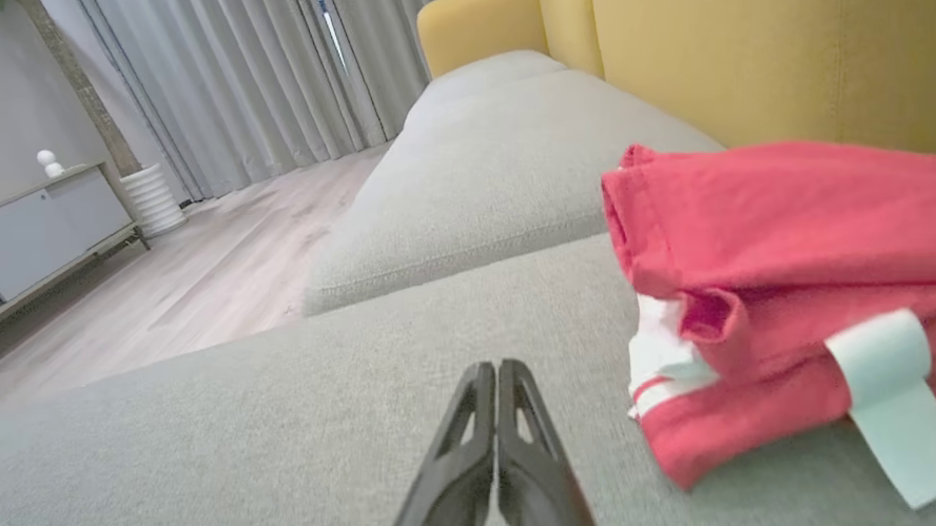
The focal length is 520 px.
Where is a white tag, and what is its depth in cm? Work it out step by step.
Pixel: (881, 348)
Endpoints: (859, 427), (935, 397)
Size in pixels = sqrt((935 - 859)**2 + (427 - 397)**2) = 82 px
Real size ~ 2.5 cm
Depth = focal length * real size / size in pixels = 520 * 2.5 / 82 = 15.9 cm
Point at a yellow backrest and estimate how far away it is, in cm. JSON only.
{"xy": [904, 32], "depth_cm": 42.3}
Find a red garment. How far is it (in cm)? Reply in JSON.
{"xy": [801, 237], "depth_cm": 18.6}
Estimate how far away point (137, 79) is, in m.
3.265
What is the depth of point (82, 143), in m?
2.832
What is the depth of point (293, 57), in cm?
324.8
